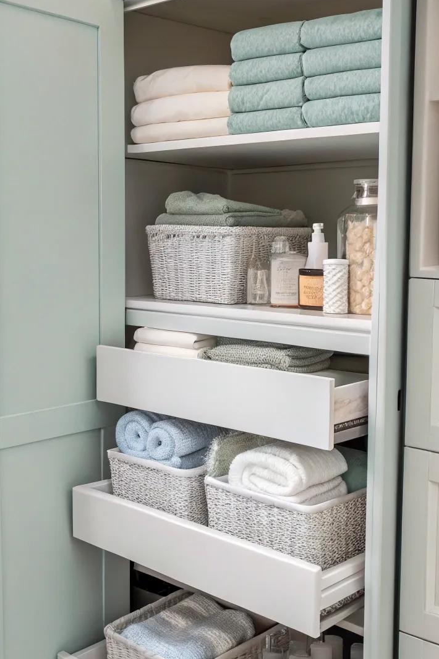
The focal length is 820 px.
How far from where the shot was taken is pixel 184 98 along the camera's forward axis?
1.80 metres

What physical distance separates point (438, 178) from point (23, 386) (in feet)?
3.11

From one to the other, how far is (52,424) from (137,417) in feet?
0.63

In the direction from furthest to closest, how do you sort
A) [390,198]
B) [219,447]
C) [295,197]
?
[295,197], [219,447], [390,198]

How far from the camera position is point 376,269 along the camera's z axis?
140cm

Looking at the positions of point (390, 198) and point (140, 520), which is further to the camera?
point (140, 520)

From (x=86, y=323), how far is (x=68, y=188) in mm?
304

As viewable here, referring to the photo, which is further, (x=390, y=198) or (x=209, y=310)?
(x=209, y=310)

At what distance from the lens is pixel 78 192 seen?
72.6 inches

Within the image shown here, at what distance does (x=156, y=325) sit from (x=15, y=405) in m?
0.36

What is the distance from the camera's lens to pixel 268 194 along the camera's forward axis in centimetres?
218

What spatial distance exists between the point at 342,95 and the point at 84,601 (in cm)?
129

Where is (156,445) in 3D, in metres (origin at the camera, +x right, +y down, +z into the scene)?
(-0.14, 0.25, 1.78)

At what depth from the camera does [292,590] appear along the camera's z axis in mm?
1420

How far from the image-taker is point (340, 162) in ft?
6.51

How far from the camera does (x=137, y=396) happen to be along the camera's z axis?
70.2 inches

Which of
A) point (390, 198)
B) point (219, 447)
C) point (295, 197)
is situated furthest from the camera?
point (295, 197)

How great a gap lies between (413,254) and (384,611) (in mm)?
641

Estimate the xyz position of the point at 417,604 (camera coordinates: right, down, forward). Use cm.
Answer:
(36, 49, 145)

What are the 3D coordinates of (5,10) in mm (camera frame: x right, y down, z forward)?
(-426, -634, 1677)

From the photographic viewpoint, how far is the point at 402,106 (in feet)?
4.60

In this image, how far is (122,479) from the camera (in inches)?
72.1

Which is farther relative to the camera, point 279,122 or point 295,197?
point 295,197
